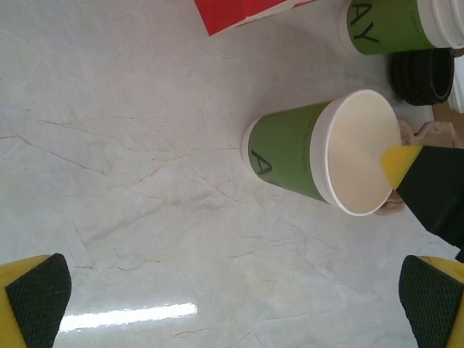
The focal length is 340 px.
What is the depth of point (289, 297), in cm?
34.9
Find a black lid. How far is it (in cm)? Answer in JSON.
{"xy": [423, 76], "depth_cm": 39.9}
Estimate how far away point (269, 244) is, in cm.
33.2
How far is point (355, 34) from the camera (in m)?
0.363
